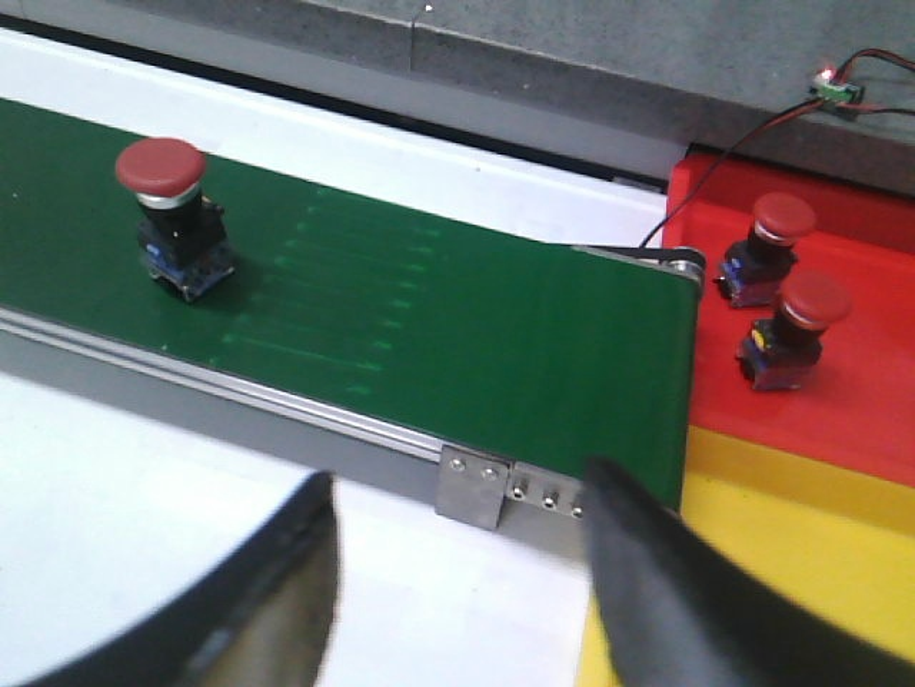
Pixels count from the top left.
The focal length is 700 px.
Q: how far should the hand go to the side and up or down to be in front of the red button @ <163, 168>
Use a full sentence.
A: Before approaching the red button @ <163, 168>, the arm must first move 5.4 inches left and 1.0 inches up.
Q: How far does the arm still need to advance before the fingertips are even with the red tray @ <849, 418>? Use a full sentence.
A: The approach-axis offset between the TCP and the red tray is 11.5 inches.
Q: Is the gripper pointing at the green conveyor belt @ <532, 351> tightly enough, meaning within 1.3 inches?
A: No.
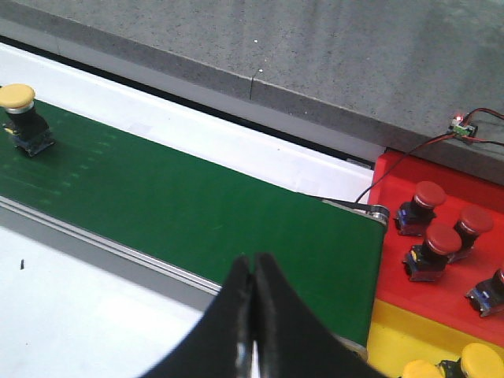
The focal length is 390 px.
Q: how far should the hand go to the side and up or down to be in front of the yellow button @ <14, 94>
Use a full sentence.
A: Before approaching the yellow button @ <14, 94>, the arm must first move 9.9 inches left and 0.4 inches up.
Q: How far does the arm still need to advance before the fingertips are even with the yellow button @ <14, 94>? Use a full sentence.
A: The approach-axis offset between the TCP and the yellow button @ <14, 94> is 12.4 inches.
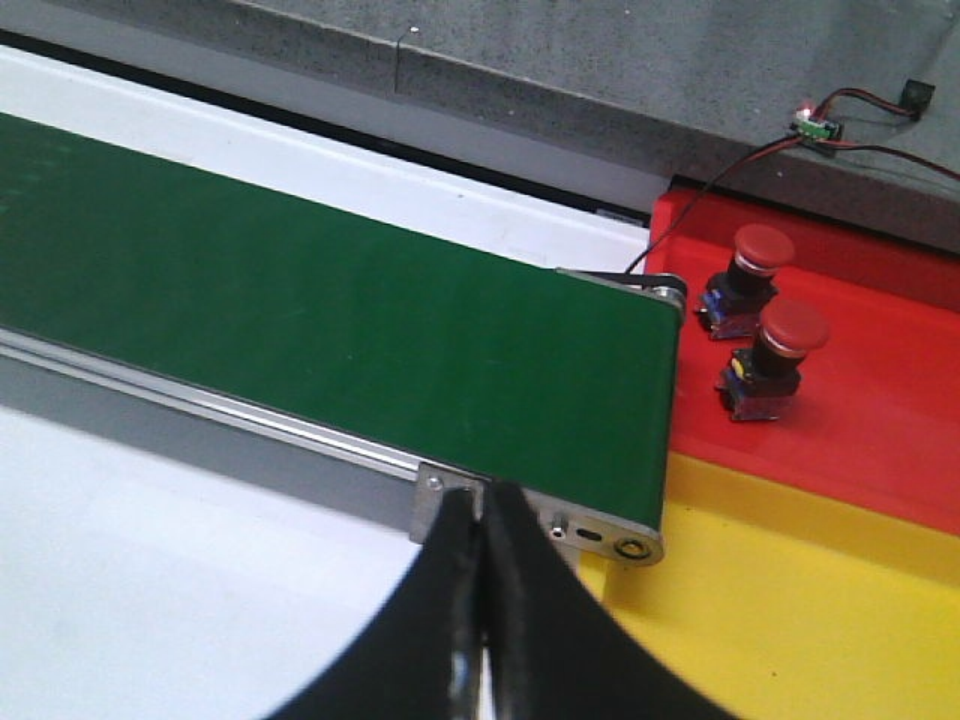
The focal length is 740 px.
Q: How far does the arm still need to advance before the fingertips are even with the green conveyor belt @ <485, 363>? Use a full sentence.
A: The approach-axis offset between the TCP and the green conveyor belt is 9.8 inches.
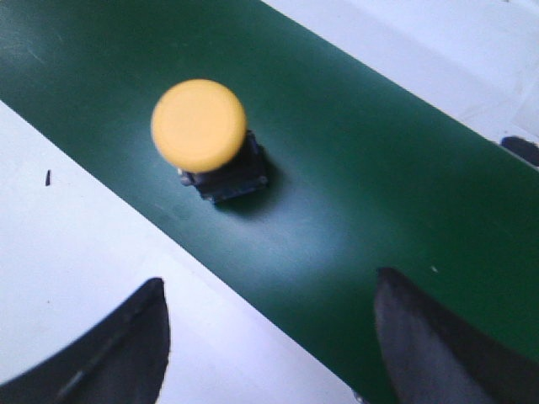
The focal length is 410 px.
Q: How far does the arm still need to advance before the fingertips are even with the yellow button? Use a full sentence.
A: The approach-axis offset between the TCP and the yellow button is 2.3 inches.
